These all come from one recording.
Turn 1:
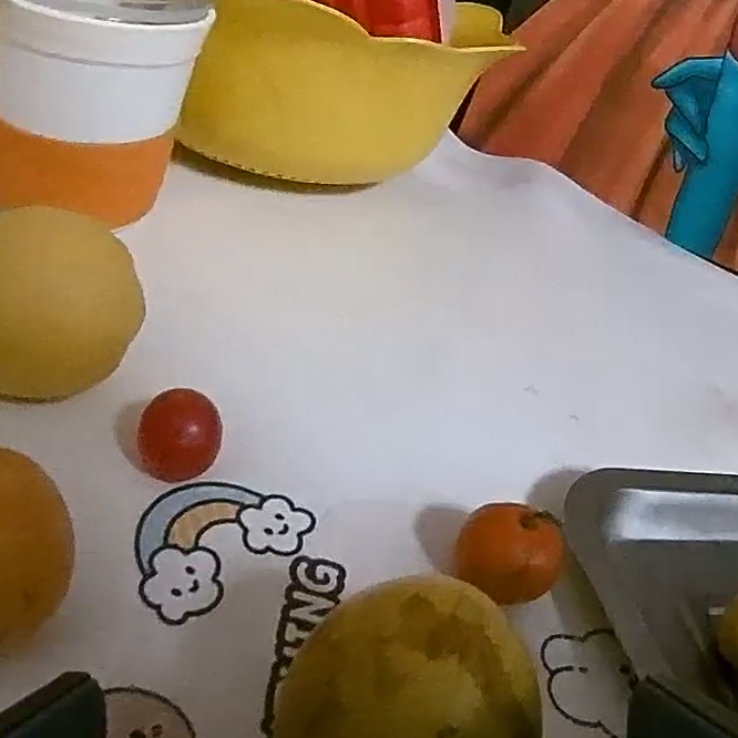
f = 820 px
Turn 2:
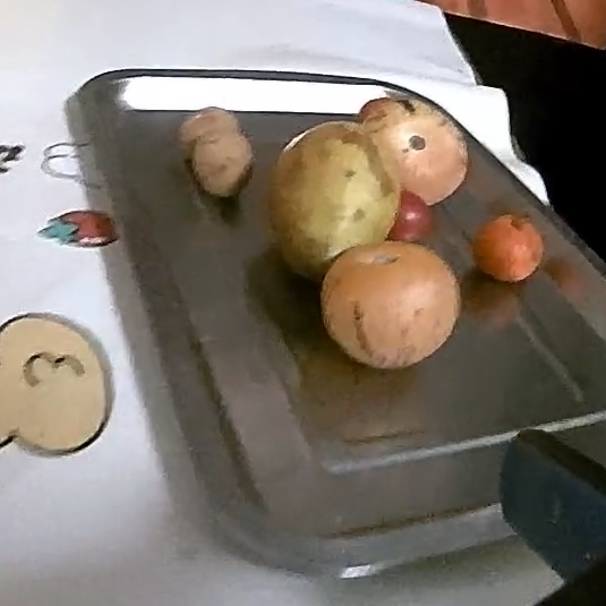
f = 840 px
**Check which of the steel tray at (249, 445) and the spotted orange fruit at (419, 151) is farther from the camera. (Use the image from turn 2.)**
the spotted orange fruit

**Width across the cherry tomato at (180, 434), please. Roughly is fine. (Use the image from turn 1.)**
about 25 mm

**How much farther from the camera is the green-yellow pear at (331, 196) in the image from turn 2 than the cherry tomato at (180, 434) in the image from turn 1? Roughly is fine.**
97 mm

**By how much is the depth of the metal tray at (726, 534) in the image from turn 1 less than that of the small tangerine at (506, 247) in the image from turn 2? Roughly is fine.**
55 mm

